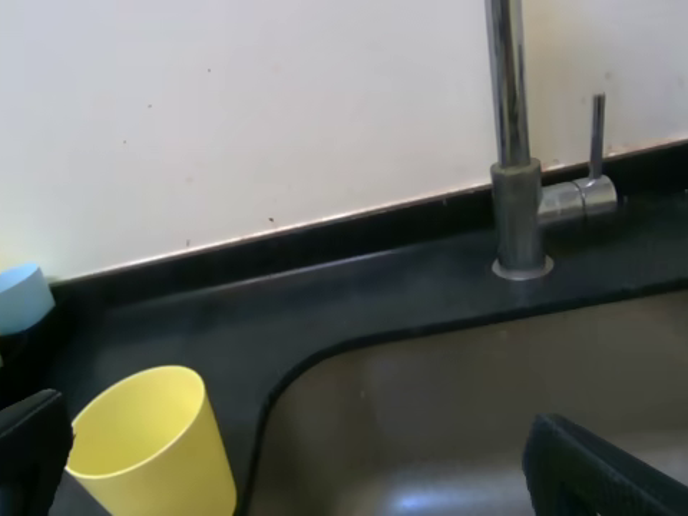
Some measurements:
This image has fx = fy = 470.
Operator: Does the faucet appear on the left or right relative to the tool tip?
Robot: right
